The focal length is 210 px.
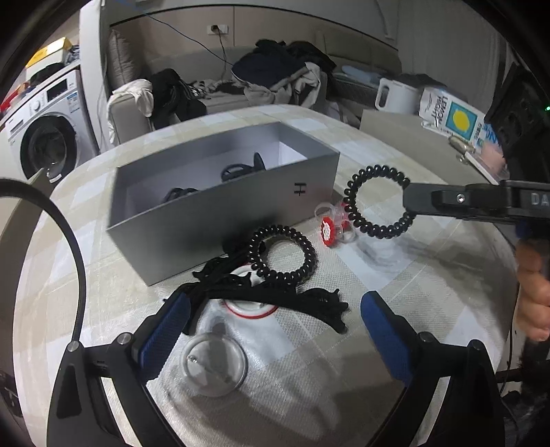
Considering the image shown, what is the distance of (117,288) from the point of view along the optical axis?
140 millimetres

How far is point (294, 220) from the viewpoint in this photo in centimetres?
19.0

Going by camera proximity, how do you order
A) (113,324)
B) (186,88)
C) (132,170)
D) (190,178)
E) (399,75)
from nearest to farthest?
(113,324) → (132,170) → (190,178) → (186,88) → (399,75)

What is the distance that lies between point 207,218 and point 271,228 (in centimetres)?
5.5

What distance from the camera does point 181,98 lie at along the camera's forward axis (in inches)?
35.95

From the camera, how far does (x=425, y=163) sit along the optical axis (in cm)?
31.1

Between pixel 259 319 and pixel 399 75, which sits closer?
pixel 259 319

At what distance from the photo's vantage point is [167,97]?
34.34 inches

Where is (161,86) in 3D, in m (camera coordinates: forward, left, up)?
(0.846, 0.641, 0.834)

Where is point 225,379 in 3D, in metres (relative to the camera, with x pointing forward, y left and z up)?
(0.102, 0.029, -0.086)

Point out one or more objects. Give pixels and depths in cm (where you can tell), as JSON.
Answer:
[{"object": "black lace band", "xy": [275, 298]}, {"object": "spiral hair tie", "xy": [378, 201]}, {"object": "grey box", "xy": [223, 213], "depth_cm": 14.2}, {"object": "clothes-heaped sofa", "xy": [275, 79], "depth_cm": 100.7}]

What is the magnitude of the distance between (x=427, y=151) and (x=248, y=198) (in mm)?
365

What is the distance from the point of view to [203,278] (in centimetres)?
14.1

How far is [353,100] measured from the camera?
1.62 metres

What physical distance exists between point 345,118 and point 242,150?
5.436ft

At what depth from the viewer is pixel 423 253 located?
0.17 meters

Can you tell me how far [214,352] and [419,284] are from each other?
0.17 metres

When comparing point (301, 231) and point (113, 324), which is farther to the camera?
point (301, 231)
